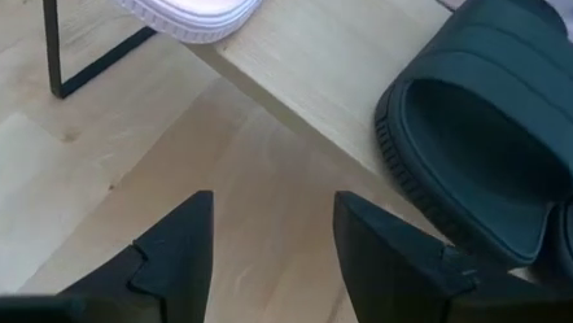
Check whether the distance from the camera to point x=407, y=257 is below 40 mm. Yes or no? No.
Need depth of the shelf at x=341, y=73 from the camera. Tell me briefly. The shelf at x=341, y=73 sits 246 mm from the camera.
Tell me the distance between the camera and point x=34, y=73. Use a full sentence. In this image, the depth of point x=34, y=73 is roughly 311 mm.
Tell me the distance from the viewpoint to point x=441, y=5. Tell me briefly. Looking through the camera, point x=441, y=5 is about 337 mm away.
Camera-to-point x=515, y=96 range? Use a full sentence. In this image, the depth of point x=515, y=96 is roughly 210 mm.
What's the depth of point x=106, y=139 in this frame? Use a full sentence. In this image, the depth of point x=106, y=139 is roughly 314 mm.
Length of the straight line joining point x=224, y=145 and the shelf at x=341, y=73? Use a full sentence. The estimated distance from the shelf at x=341, y=73 to point x=224, y=145 is 147 mm.
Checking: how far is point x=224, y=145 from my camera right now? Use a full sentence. From the look of it, point x=224, y=145 is 359 mm from the camera.
